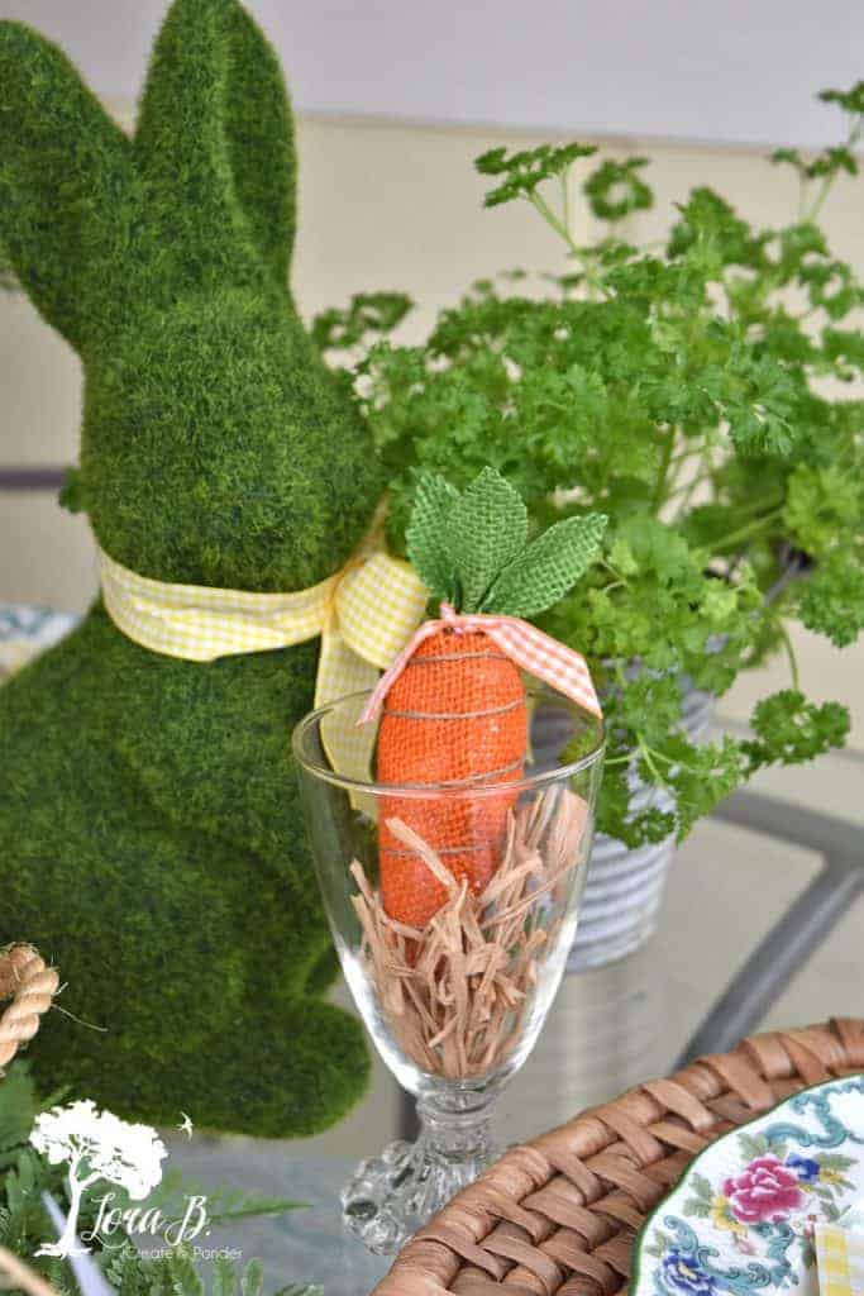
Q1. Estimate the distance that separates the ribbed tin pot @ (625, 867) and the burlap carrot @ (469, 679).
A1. 17.6 cm

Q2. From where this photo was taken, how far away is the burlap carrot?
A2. 60.3 cm

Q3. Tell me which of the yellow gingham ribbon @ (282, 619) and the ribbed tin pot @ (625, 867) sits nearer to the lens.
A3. the yellow gingham ribbon

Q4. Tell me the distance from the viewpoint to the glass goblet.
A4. 60.0 cm

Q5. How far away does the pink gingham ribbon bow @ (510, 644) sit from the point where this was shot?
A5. 60.3 cm

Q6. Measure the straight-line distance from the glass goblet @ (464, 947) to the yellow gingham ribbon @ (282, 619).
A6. 11.7 cm

